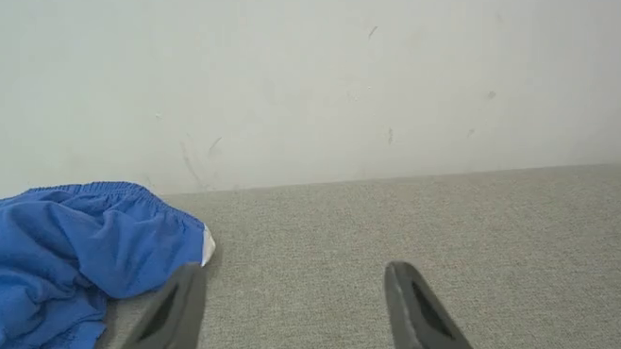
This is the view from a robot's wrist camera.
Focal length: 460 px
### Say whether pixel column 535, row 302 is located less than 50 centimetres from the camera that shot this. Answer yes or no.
yes

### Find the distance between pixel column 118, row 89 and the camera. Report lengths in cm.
55.4 centimetres

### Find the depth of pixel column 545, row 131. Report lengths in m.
0.622 metres

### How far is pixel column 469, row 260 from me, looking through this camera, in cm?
33.5 centimetres

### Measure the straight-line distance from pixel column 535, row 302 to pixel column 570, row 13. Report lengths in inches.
15.7 inches

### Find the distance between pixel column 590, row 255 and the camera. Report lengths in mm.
336 millimetres

